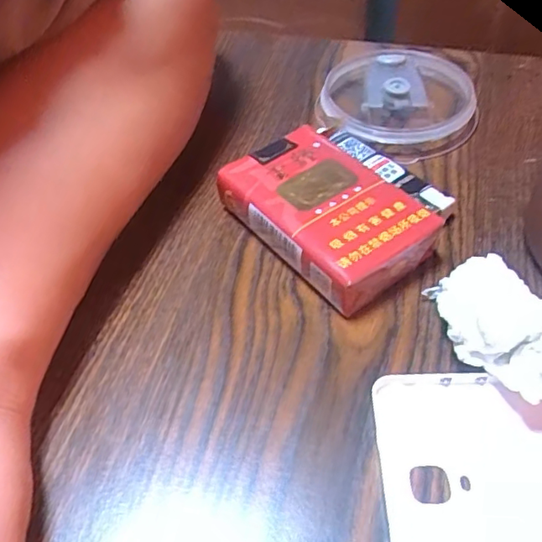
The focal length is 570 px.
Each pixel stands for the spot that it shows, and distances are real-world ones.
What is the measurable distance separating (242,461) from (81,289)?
8.3cm

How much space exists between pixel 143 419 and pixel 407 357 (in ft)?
0.321

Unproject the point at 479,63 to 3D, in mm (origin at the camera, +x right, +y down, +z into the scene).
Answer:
(127, -126, 349)

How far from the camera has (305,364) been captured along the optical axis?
0.212 meters

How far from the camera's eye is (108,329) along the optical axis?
0.747 feet

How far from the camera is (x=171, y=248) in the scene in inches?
10.01

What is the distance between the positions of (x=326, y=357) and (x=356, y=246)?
0.143 ft

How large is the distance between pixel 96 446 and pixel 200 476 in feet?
0.125

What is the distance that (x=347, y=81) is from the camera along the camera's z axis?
1.086 ft

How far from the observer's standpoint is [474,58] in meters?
0.352

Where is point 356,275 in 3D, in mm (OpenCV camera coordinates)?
(31, 2, 212)

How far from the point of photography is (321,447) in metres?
0.190

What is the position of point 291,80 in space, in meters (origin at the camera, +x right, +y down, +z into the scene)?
(0.015, -0.143, 0.433)

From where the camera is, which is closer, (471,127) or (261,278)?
(261,278)

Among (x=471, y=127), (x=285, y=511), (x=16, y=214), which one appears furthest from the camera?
(x=471, y=127)

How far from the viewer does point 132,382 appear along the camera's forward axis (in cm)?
21.1

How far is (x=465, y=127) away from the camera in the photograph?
28.9 centimetres

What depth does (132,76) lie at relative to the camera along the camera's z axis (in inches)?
9.25

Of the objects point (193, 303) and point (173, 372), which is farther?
point (193, 303)

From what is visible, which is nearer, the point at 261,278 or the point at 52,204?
the point at 52,204

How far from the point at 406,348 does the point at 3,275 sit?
0.143 metres

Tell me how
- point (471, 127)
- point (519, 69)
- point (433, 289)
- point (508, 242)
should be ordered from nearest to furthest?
point (433, 289)
point (508, 242)
point (471, 127)
point (519, 69)

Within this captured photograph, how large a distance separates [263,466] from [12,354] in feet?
0.287
